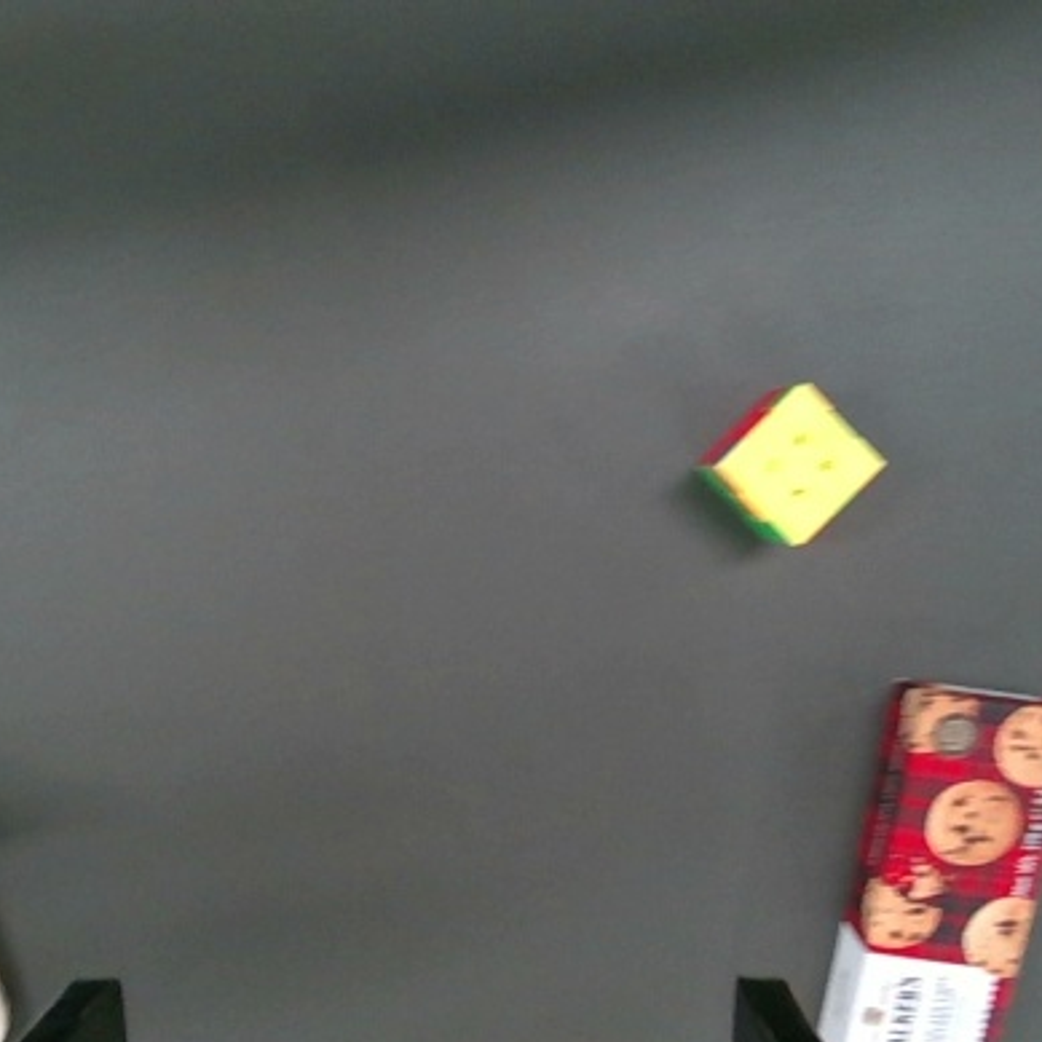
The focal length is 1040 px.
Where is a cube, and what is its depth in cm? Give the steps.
Location: (788, 467)
Endpoints: (741, 513), (838, 416)
Apparent span = sqrt((838 - 741)**2 + (513 - 416)**2) = 137 px
True span ~ 6.3 cm
Distance = focal length * true span / apparent span = 1040 * 6.3 / 137 = 47.8 cm
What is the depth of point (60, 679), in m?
0.562
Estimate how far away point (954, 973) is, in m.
0.559
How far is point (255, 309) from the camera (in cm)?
52.8
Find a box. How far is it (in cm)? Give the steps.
Location: (973, 775)
Endpoints: (858, 873), (1035, 916)
Apparent span = sqrt((1035 - 858)**2 + (916 - 873)**2) = 182 px
True span ~ 9.5 cm
Distance = focal length * true span / apparent span = 1040 * 9.5 / 182 = 54.3 cm
